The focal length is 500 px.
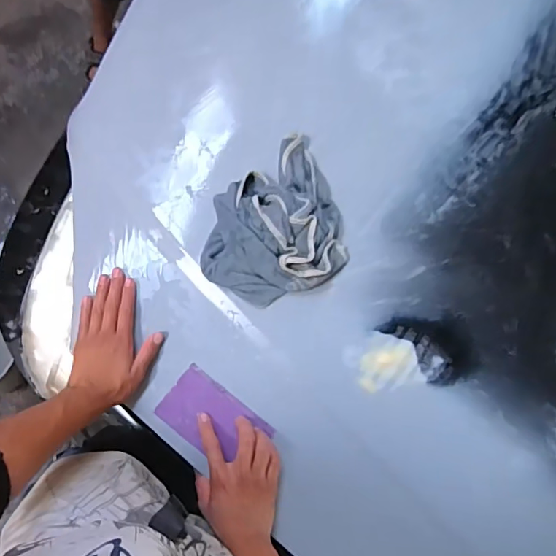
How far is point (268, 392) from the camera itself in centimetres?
64.1

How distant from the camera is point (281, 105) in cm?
73.6

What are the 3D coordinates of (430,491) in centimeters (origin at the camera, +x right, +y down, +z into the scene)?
(18.8, 27.5, 63.8)

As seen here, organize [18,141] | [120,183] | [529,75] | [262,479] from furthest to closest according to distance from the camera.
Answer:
1. [18,141]
2. [529,75]
3. [120,183]
4. [262,479]

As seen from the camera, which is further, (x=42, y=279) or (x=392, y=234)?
(x=42, y=279)

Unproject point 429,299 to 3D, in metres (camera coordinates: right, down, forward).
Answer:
(0.181, 0.038, 0.687)

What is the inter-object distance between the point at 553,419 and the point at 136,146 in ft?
2.114

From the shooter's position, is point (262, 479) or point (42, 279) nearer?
point (262, 479)

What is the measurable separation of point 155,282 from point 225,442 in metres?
0.229

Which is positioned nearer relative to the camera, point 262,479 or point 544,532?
point 262,479

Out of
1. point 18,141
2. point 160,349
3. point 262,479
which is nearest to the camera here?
point 262,479

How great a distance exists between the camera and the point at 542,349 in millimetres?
705

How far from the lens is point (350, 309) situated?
0.670 metres

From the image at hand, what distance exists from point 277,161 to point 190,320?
237 millimetres

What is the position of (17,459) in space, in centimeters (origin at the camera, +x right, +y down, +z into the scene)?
(-25.3, 17.5, 42.4)

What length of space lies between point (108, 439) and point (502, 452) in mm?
551

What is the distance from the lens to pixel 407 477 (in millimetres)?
639

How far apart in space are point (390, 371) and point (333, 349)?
2.96 inches

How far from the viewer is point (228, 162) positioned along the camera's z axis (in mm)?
716

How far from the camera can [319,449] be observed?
636mm

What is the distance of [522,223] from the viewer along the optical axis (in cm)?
75.2

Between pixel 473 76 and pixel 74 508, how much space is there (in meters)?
0.750

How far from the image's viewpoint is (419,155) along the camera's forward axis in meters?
0.742
